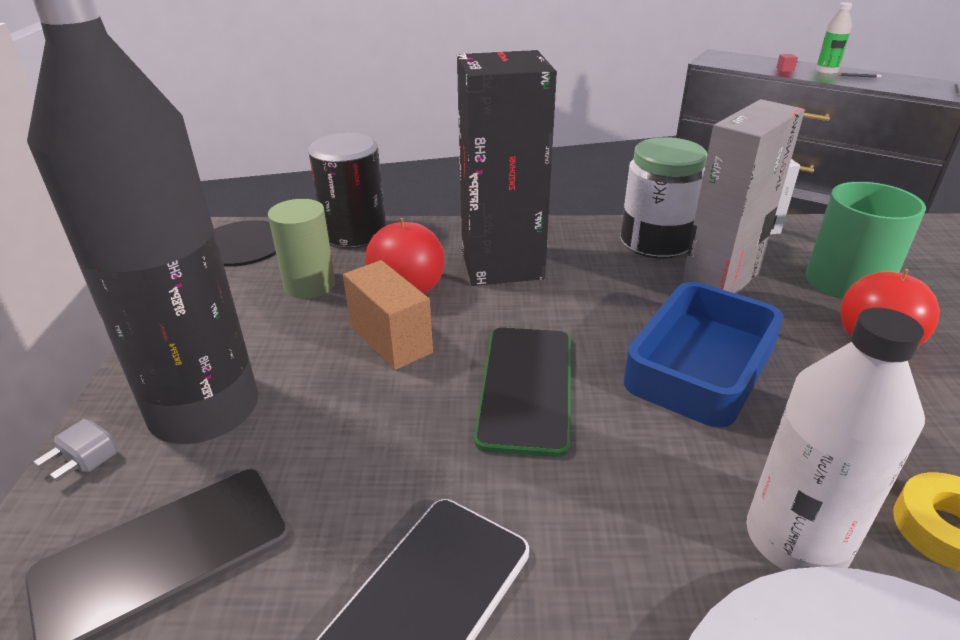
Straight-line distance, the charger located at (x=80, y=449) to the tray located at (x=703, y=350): 50 centimetres.
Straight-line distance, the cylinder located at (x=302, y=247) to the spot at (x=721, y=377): 40 centimetres.
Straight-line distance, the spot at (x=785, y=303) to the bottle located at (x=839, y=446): 33 centimetres.
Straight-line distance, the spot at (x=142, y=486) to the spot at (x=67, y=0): 32 centimetres.
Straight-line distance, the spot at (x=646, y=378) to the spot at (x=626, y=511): 12 centimetres.
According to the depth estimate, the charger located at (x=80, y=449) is 48 centimetres from the camera.
